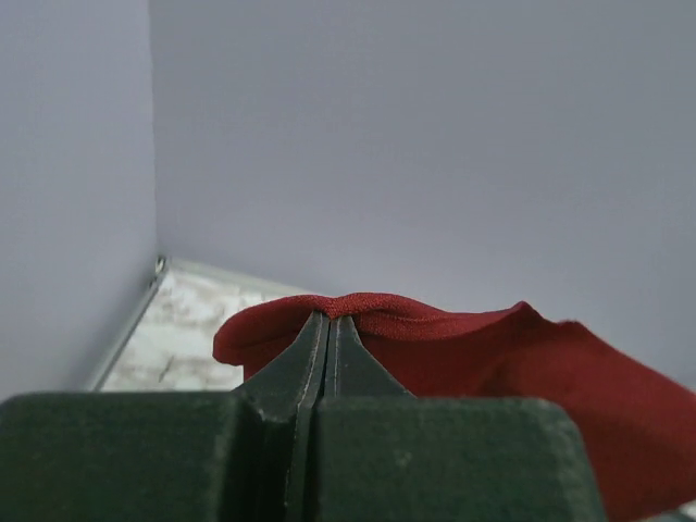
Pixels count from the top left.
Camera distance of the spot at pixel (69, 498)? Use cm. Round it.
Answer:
3 centimetres.
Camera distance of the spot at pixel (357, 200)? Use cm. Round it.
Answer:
72 centimetres.
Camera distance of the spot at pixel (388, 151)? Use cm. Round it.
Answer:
65 centimetres.
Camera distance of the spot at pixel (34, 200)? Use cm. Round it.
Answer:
42 centimetres.
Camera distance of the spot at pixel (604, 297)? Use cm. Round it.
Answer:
81 centimetres.
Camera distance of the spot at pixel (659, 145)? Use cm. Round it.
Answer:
61 centimetres.
